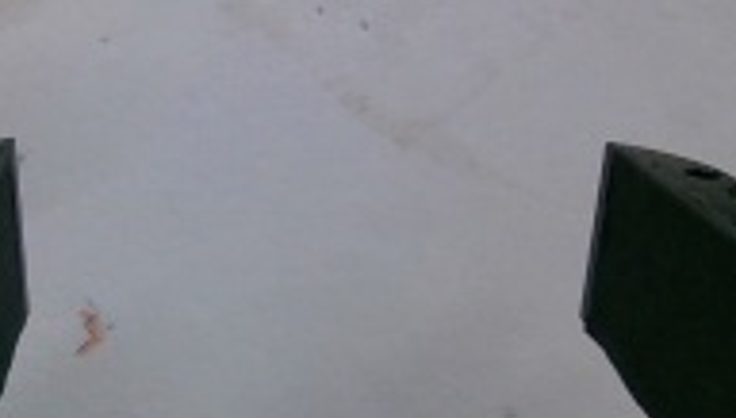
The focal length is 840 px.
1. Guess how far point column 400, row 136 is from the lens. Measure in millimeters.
around 219 mm
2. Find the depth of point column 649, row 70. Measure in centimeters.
around 24 cm
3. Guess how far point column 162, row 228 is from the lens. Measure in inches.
around 8 in
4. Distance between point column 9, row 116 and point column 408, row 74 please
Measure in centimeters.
around 11 cm
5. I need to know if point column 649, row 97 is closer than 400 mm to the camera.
yes
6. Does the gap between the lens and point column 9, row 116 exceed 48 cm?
no
